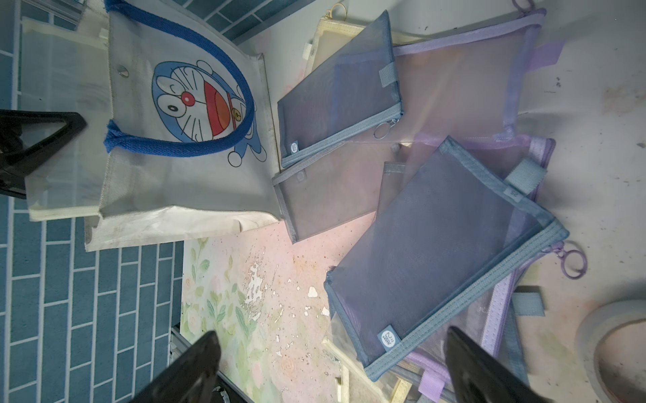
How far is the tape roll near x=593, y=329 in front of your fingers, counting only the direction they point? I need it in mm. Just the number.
62
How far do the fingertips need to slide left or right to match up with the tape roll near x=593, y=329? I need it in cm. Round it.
22 right
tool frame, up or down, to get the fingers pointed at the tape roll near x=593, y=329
down
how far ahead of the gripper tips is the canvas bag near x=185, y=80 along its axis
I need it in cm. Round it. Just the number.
28
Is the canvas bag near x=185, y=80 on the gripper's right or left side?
left
